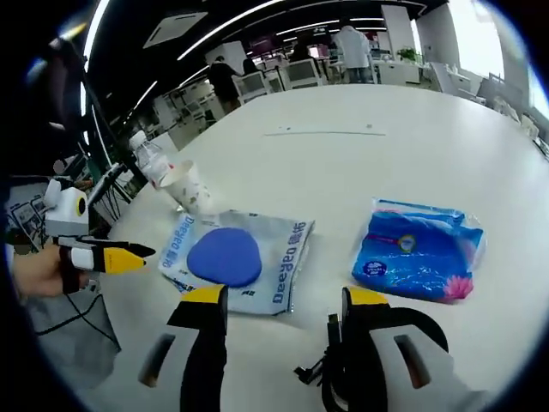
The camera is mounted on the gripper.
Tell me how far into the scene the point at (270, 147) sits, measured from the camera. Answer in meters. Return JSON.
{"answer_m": 0.384}

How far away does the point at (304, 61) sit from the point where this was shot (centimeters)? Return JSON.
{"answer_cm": 175.5}

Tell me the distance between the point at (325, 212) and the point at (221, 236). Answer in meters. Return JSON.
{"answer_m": 0.135}

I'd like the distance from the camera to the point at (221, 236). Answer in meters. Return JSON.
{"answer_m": 0.225}

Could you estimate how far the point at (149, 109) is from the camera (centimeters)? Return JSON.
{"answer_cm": 358.4}

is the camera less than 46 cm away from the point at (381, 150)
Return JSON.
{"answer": true}

